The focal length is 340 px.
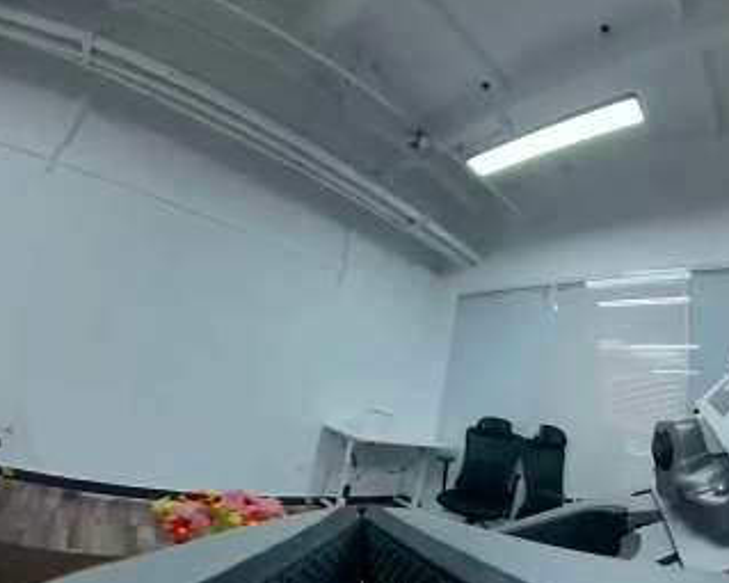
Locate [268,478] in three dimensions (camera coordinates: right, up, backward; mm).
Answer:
(-782, -1507, -2465)

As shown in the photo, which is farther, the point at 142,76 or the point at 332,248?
the point at 332,248

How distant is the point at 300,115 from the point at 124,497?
330.0 cm

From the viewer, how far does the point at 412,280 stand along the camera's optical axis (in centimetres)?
368.2

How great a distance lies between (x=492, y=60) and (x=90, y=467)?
4192 millimetres

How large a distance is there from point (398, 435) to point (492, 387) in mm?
984

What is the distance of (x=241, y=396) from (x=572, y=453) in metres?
2.595

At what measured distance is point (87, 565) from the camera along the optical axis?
31.0 cm

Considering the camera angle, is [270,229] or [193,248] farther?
[270,229]

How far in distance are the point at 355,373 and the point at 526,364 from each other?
1.541m

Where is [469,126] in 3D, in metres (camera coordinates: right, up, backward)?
(0.906, 1.446, -2.853)

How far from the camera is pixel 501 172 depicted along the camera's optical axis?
3.469m

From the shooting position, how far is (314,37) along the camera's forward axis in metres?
2.515

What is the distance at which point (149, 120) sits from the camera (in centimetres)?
229.6

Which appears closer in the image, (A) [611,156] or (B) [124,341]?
(B) [124,341]

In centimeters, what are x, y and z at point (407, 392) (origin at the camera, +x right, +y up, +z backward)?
(45.3, -103.3, -342.5)

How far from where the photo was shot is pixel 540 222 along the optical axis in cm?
318.3

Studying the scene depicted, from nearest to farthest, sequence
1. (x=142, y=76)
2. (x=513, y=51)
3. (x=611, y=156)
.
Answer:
(x=142, y=76)
(x=513, y=51)
(x=611, y=156)

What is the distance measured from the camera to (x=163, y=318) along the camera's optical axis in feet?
7.203

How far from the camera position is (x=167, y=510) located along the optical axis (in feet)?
1.025

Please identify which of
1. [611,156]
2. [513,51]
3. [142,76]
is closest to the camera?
[142,76]

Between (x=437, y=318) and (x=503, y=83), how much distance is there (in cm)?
236.1

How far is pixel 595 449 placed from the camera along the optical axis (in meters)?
2.104
